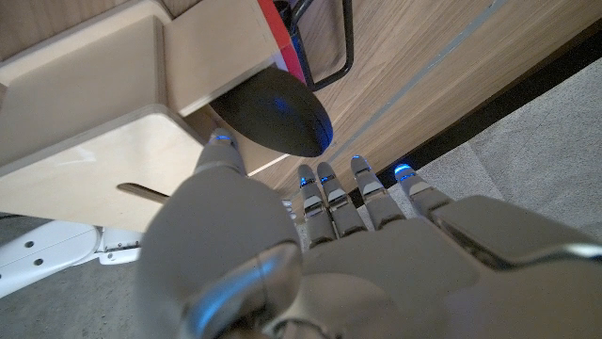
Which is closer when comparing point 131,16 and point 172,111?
point 172,111

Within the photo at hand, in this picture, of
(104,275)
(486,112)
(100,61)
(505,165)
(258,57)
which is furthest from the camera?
(104,275)

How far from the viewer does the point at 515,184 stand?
0.377m

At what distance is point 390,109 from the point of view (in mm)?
380

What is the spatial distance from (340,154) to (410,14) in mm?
280

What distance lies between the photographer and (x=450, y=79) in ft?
1.145

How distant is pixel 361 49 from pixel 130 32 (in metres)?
0.228

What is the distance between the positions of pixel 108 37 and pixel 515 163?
586 mm

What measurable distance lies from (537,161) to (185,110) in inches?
20.72

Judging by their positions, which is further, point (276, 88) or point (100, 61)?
point (100, 61)

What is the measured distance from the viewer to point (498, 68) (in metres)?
0.356

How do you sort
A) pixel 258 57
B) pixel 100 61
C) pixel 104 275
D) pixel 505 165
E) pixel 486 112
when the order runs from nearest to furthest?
pixel 258 57 → pixel 100 61 → pixel 505 165 → pixel 486 112 → pixel 104 275

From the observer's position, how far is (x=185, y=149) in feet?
0.519

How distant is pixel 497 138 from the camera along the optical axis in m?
0.400

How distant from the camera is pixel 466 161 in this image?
44.1 cm

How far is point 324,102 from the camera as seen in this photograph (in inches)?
12.33

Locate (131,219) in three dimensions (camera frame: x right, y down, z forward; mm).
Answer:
(-190, 41, 232)

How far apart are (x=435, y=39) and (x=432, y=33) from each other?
0.047ft

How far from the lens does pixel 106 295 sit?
2.206ft

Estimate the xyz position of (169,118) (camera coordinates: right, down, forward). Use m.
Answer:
(-0.083, -0.036, 0.131)

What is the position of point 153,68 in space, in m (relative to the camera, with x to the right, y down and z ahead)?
(-0.102, -0.070, 0.143)

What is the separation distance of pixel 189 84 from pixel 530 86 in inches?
22.70
